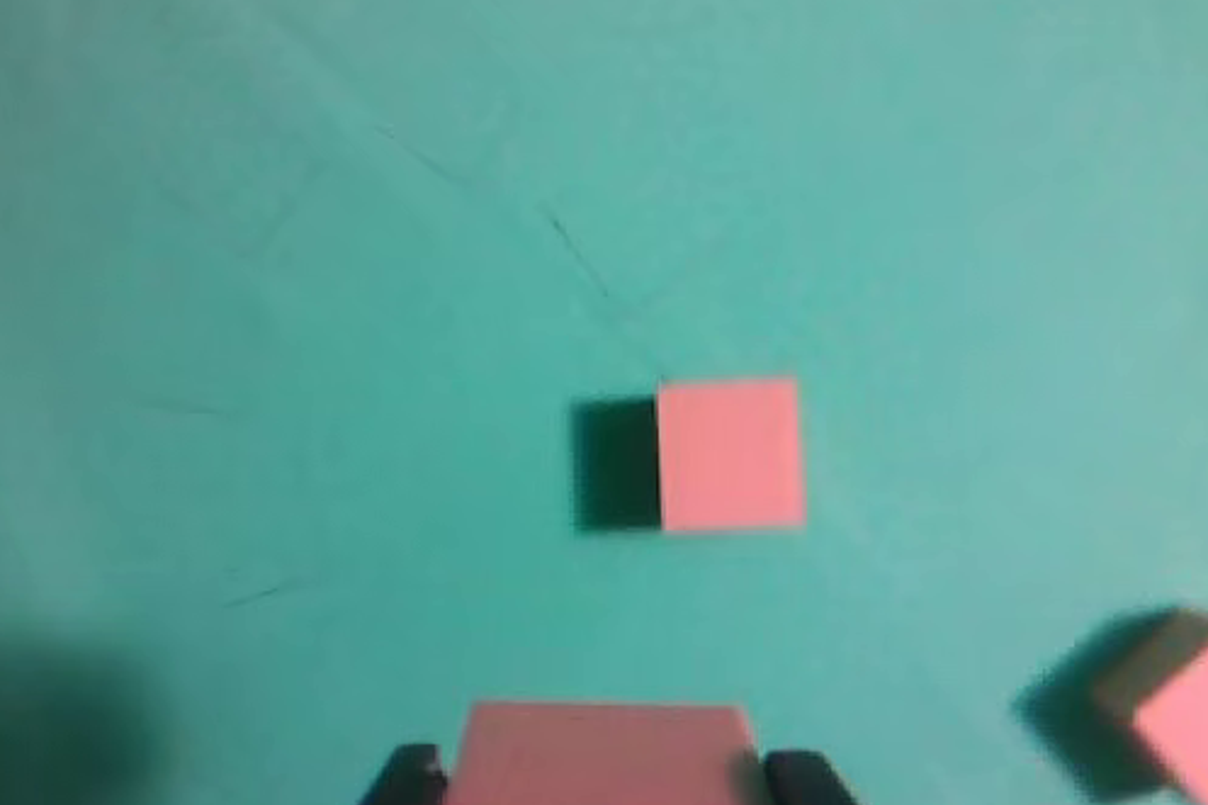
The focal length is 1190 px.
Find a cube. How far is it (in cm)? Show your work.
Location: (730, 434)
Opposite edges: (727, 380), (734, 528)
Size in pixels = √((734 − 727)² + (528 − 380)²) = 148 px
True size ≈ 3.1 cm
Distance from the camera = focal length × true size / size in pixels = 1190 × 3.1 / 148 = 24.9 cm
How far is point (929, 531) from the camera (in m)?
0.286
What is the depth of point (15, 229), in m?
0.282
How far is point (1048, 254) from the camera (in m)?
0.284
